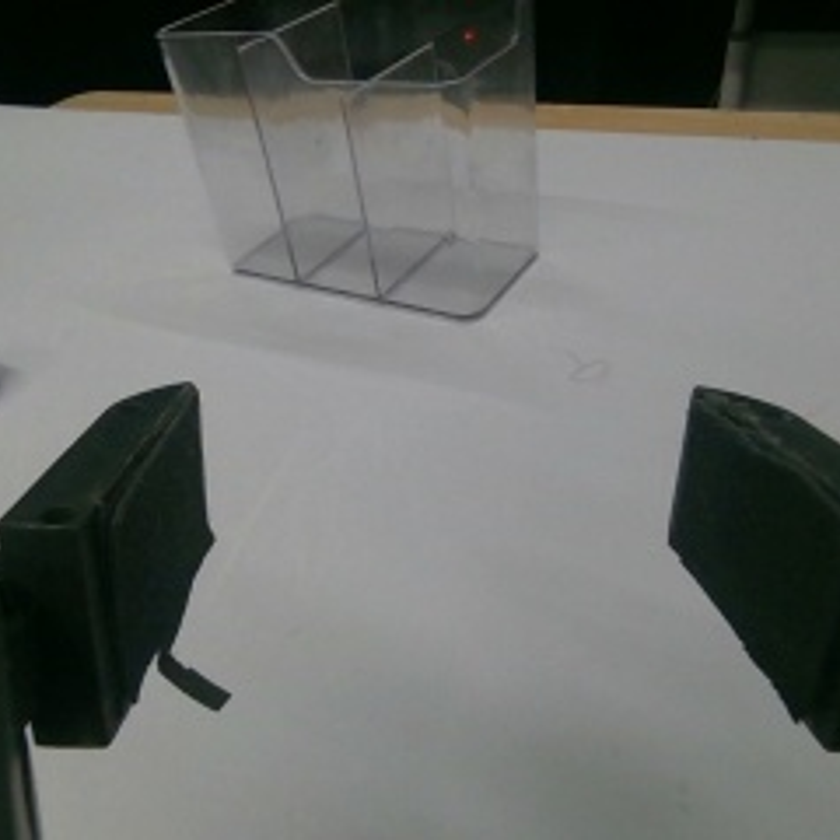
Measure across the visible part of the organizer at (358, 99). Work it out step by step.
True size ~ 13.3 cm
Opposite edges: (197, 159), (533, 159)
Apparent size = 533 - 197 = 336 px
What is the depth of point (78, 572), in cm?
7.0
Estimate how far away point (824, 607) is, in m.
0.073
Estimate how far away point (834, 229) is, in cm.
29.1
